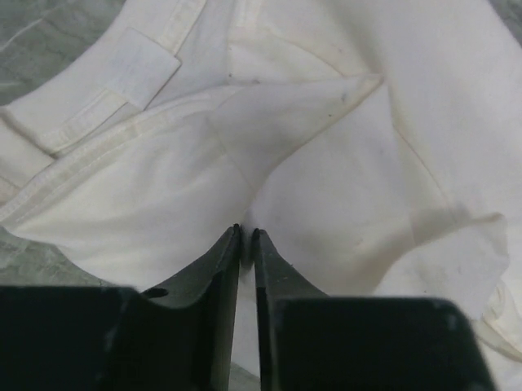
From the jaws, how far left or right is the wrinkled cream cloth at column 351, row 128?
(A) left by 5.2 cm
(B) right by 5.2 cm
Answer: B
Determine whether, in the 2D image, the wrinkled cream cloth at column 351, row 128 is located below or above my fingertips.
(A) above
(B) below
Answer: A
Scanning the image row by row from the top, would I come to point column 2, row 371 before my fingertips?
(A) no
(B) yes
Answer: A
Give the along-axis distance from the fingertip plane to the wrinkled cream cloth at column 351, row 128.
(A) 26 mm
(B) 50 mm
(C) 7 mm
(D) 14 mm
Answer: B
